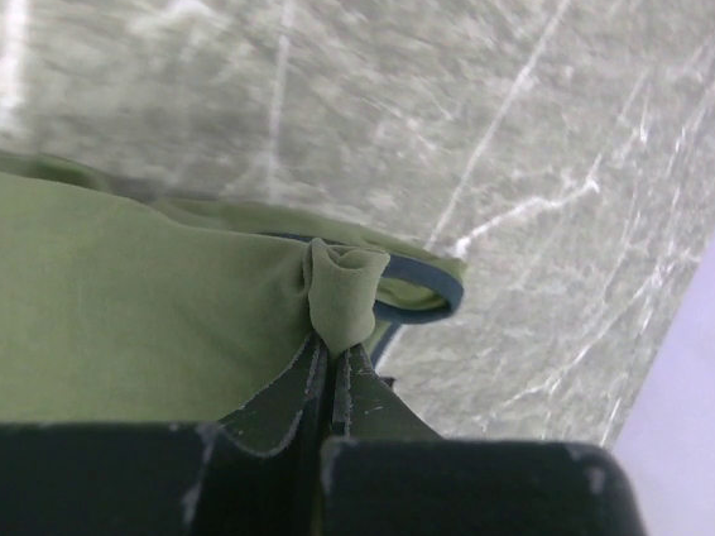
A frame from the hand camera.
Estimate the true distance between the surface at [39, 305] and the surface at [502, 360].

About 33.8 centimeters apart.

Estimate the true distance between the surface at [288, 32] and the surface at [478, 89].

About 12.9 centimeters apart.

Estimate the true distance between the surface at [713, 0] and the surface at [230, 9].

About 40.3 centimeters apart.

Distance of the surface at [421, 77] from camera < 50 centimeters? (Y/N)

Y

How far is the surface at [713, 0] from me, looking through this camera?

I'd say 40.4 centimeters.

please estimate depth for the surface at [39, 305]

Estimated at 20.7 centimeters.

